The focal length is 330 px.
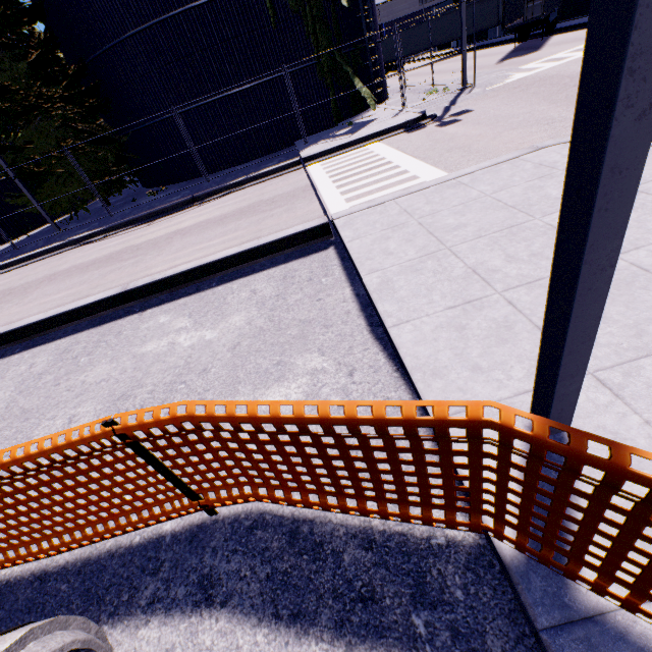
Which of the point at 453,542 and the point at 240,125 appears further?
the point at 240,125

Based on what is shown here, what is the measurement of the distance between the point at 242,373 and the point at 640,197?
5.49 m

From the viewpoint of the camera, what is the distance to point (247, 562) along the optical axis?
7.55ft

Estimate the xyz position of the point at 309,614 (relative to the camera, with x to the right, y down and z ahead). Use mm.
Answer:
(-102, 1755, 1980)

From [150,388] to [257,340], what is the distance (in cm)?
153

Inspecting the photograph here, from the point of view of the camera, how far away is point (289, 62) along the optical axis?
15.3 metres

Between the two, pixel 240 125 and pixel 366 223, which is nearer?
pixel 366 223

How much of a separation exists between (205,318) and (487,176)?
230 inches

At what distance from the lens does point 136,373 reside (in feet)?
16.7

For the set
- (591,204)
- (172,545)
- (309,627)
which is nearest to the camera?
(591,204)

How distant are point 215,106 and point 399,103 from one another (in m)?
9.79

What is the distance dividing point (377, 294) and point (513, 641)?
10.5ft

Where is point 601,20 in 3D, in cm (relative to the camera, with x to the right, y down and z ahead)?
(88, -97, 104)

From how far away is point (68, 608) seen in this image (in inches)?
94.6

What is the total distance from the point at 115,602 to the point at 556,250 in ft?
11.8

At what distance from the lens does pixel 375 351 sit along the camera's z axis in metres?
3.79

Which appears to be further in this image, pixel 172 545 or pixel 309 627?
pixel 172 545

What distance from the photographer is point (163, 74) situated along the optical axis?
49.1 ft

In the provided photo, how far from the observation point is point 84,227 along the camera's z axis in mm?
15797

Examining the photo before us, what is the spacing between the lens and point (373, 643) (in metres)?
1.81

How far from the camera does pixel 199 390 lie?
3951mm

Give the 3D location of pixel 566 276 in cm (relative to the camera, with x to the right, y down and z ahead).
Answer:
(114, -23, 155)

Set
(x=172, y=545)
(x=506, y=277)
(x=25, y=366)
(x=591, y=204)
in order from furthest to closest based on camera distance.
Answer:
(x=25, y=366) > (x=506, y=277) > (x=172, y=545) > (x=591, y=204)
